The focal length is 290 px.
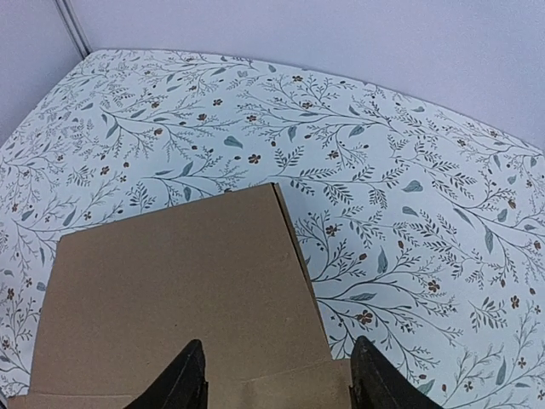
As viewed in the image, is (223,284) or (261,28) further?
(261,28)

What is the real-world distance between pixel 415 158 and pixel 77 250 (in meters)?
0.444

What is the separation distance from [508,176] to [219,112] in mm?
480

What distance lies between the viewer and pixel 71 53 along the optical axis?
60.9cm

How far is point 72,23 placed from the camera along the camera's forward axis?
54.8 cm

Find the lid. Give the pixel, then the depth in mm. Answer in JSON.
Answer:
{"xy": [179, 290], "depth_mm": 219}

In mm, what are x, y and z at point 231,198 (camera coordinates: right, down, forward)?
(-41, -5, 278)

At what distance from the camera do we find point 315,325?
0.185 m

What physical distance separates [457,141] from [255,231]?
0.363 meters

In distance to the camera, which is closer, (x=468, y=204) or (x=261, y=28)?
(x=468, y=204)

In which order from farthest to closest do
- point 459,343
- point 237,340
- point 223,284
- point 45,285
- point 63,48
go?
point 63,48 > point 45,285 > point 459,343 > point 223,284 > point 237,340

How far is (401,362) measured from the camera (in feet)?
0.817

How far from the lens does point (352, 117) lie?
0.424m

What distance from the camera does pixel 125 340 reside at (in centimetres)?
19.2

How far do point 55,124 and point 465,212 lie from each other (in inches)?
29.35

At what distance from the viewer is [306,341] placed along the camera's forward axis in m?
0.178

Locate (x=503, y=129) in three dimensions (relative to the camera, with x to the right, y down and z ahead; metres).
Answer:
(0.418, -0.134, 0.402)

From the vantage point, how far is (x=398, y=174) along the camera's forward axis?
0.366 meters
